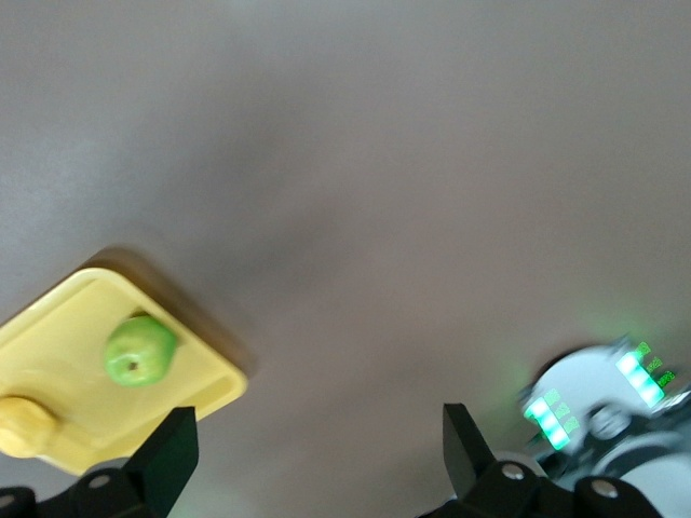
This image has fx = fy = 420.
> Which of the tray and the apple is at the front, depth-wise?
The apple
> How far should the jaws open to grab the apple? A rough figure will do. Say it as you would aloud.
Eight centimetres
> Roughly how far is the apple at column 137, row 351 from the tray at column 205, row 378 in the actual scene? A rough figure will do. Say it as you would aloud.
Fourteen centimetres
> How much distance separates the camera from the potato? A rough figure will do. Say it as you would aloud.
Fifty-five centimetres
